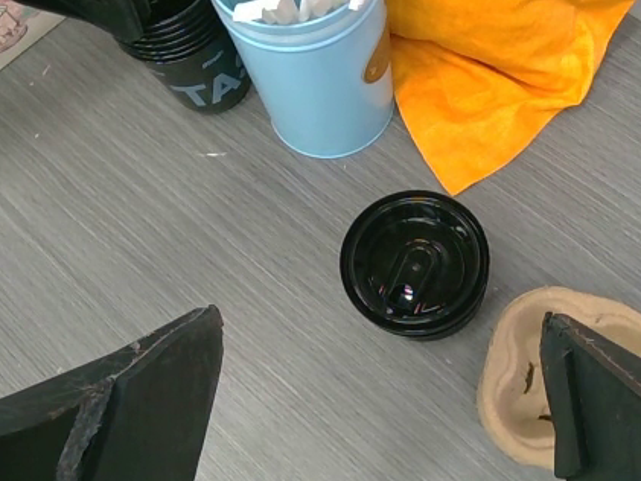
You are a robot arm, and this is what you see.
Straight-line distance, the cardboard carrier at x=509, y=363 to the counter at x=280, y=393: 16.7 centimeters.
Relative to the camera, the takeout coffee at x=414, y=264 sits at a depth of 36.6 centimeters.
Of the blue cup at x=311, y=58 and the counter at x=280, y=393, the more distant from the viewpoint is the counter.
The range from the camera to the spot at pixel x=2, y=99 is 56.7 centimeters.
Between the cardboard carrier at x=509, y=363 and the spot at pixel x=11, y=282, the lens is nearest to the cardboard carrier at x=509, y=363.
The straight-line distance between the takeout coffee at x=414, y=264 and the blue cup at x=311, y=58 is 14.2 centimeters.
